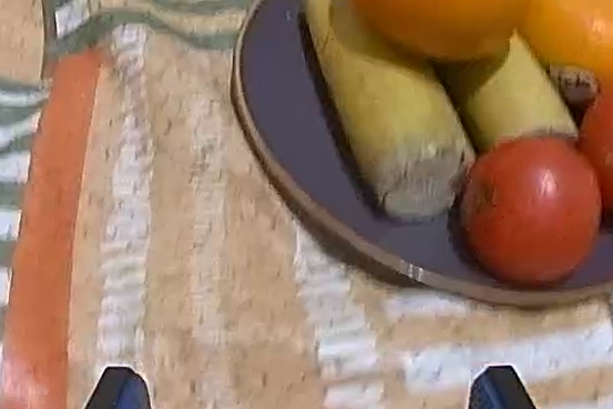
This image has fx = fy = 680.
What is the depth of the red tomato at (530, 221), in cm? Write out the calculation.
Actual span ≈ 4.4 cm
Edges: (530, 137), (530, 284)
Apparent span = 284 − 137 = 147 px
Distance = focal length × actual span ÷ apparent span = 680 × 4.4 ÷ 147 = 20.4 cm
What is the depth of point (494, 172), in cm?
20.0
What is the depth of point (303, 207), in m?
0.226
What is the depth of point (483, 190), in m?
0.201
